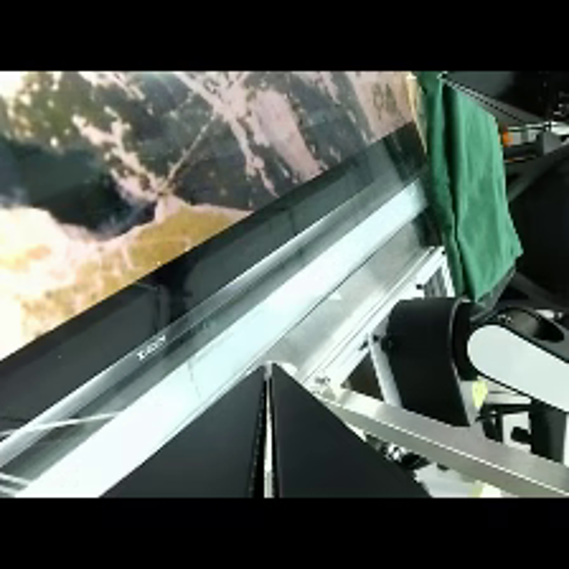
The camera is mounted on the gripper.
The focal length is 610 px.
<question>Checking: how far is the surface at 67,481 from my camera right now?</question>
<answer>About 37.1 centimetres</answer>
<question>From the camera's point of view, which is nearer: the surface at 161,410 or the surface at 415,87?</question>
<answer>The surface at 161,410</answer>
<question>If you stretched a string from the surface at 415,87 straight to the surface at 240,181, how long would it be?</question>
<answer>About 36.9 centimetres</answer>
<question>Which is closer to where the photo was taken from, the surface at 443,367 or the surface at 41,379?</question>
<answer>The surface at 41,379</answer>
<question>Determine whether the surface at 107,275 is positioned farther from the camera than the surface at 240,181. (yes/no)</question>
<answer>No</answer>
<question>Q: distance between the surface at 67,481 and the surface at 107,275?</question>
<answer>About 13.3 centimetres</answer>
